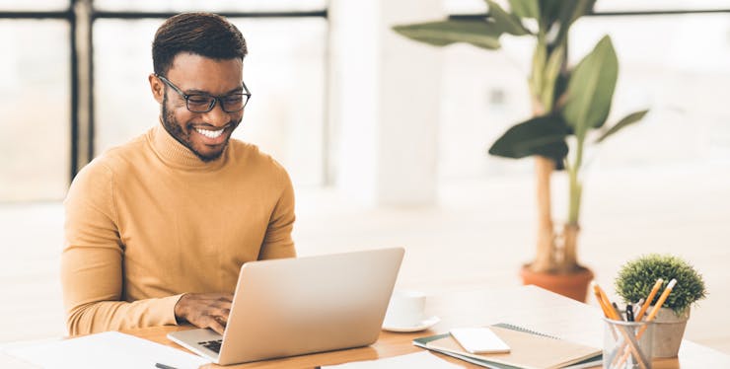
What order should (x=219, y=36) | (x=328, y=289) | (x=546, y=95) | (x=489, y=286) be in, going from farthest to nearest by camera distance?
(x=489, y=286) > (x=546, y=95) > (x=219, y=36) > (x=328, y=289)

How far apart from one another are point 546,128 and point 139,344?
2.20 m

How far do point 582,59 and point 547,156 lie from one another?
365 millimetres

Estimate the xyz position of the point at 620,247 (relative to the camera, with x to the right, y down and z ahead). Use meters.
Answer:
(1.31, 0.32, 5.51)

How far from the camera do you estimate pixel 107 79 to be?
607cm

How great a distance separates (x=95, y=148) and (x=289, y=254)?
3.86 m

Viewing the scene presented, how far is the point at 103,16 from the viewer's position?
19.6 ft

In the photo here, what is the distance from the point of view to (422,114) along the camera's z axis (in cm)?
627

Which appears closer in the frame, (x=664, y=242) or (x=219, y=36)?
(x=219, y=36)

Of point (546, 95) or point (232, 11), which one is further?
point (232, 11)

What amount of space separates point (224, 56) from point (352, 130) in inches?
165

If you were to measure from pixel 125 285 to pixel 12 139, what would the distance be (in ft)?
12.8

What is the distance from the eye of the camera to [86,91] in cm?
602

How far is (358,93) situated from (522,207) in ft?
3.89

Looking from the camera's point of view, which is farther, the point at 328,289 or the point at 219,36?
the point at 219,36

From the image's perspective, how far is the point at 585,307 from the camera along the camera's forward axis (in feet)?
7.71

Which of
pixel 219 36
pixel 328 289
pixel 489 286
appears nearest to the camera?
pixel 328 289

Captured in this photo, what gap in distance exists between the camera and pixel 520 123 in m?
3.81

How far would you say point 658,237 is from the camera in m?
5.77

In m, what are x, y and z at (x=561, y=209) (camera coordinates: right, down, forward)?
(1.15, 0.15, 6.30)

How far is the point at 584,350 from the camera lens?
200 cm

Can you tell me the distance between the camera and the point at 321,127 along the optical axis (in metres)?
6.72

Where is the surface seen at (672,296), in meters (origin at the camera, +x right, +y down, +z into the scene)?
(0.56, 0.20, 1.96)
